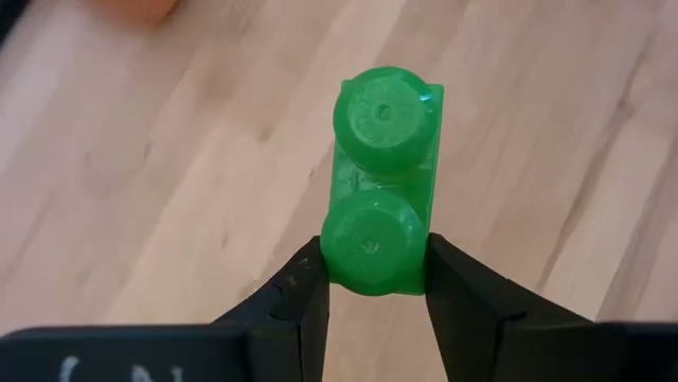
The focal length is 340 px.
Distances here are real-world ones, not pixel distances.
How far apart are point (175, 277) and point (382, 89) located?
0.245 metres

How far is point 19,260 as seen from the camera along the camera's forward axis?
0.904 feet

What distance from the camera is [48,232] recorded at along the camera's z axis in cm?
27.7

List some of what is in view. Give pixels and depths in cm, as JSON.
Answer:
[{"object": "small green studded plastic brick", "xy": [382, 196], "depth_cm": 9.1}]

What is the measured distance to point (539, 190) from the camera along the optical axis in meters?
0.264

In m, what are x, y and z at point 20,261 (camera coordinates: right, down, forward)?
(-0.260, 0.054, 0.275)

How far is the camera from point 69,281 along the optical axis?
271mm

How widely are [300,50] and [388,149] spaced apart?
0.230 metres

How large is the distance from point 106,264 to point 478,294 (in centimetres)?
30.0

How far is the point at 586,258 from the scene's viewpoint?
25.6 centimetres

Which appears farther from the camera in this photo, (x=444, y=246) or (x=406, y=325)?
(x=406, y=325)

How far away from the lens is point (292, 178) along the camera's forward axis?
274 mm

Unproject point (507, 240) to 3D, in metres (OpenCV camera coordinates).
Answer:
(0.127, 0.035, 0.261)

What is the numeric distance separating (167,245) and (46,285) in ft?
0.341

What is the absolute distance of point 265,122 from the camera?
28.1 centimetres

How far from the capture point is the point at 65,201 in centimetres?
28.0

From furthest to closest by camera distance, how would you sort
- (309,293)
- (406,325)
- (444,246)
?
(406,325)
(444,246)
(309,293)

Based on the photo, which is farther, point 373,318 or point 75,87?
point 75,87
